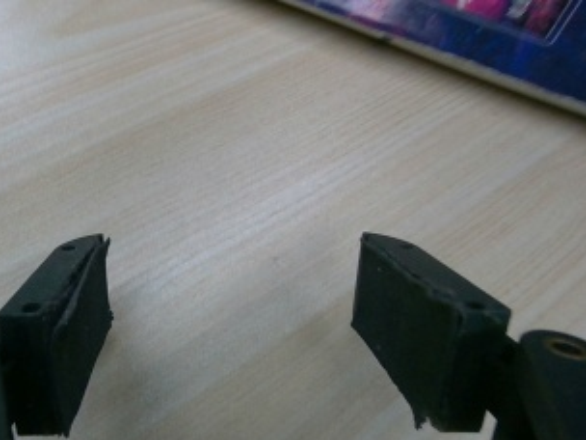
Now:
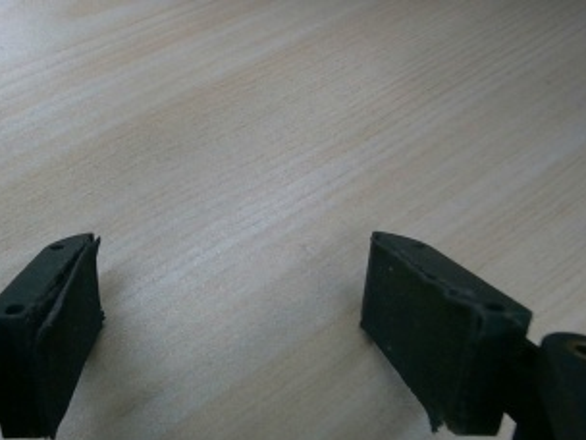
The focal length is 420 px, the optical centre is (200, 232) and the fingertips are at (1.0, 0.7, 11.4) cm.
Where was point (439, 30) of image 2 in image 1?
[400, 62]
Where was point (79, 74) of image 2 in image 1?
[67, 90]
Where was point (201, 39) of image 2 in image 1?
[183, 61]
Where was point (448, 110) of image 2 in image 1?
[407, 136]
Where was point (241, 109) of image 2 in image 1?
[219, 129]
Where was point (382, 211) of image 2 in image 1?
[347, 227]
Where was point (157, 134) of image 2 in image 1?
[140, 150]
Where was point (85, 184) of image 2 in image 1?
[71, 196]
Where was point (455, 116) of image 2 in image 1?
[414, 142]
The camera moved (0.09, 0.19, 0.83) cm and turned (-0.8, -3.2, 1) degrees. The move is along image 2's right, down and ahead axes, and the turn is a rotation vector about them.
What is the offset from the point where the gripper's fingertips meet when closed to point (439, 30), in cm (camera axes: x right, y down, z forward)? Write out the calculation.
In image 1: (400, 62)
Lens distortion: small
Without the rotation = (400, 62) rotated by (0.8, 3.2, -1) degrees = (428, 46)
Parallax in y = 46 − 30 = 16 px
Pixels from centre = 46 − 232 = -186 px
Depth = (focal length × move down − pixels from centre × move ahead) ÷ parallax = (420 × 0.19 − (-186) × 0.83) ÷ 16 = (79.8 − (-154.38)) ÷ 16 = 234.18 ÷ 16 = 14.6 cm
Right of the camera = (x − centre x) × depth ÷ focal length = (439 − 200) × 14.6 ÷ 420 = 8.3 cm
Down from the camera = (y − centre y) × depth ÷ focal length = (30 − 232) × 14.6 ÷ 420 = -7.0 cm
From the fingertips = (right, down, depth) − fingertips = (8.3, -7.0, 14.6) − (1.0, 0.7, 11.4) = (7.3, -7.7, 3.2) cm
If I closed now, would that point be between the fingertips? no
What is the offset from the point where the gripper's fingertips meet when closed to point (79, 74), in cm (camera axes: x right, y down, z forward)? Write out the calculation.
In image 1: (67, 90)
Lens distortion: small
Without the rotation = (67, 90) rotated by (0.8, 3.2, -1) degrees = (89, 88)
Parallax in y = 88 − 74 = 14 px
Pixels from centre = 88 − 232 = -144 px
Depth = (focal length × move down − pixels from centre × move ahead) ÷ parallax = (420 × 0.19 − (-144) × 0.83) ÷ 14 = (79.8 − (-119.52)) ÷ 14 = 199.32 ÷ 14 = 14.2 cm
Right of the camera = (x − centre x) × depth ÷ focal length = (79 − 200) × 14.2 ÷ 420 = -4.1 cm
Down from the camera = (y − centre y) × depth ÷ focal length = (74 − 232) × 14.2 ÷ 420 = -5.3 cm
From the fingertips = (right, down, depth) − fingertips = (-4.1, -5.3, 14.2) − (1.0, 0.7, 11.4) = (-5.1, -6.0, 2.8) cm
If I closed now, would that point be between the fingertips? no
